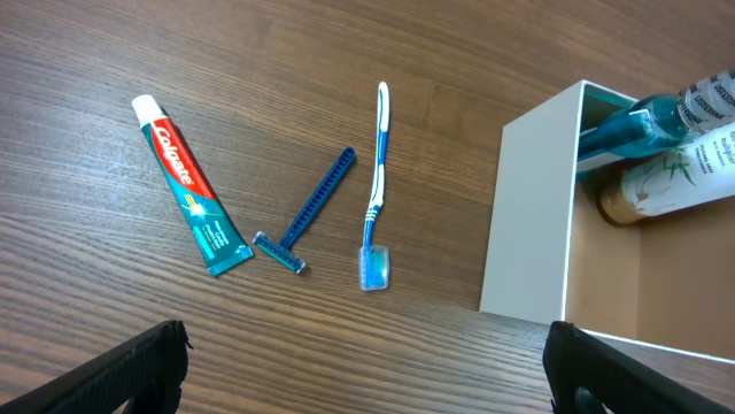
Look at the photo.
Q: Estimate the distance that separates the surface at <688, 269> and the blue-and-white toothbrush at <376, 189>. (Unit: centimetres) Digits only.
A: 30.5
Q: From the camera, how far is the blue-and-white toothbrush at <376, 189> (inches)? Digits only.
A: 12.7
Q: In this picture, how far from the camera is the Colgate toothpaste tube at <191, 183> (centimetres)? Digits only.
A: 27.9
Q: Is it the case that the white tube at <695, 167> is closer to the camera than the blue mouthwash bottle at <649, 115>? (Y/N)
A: N
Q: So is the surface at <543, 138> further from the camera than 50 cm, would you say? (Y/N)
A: N
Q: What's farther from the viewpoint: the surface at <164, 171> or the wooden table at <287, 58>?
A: wooden table at <287, 58>
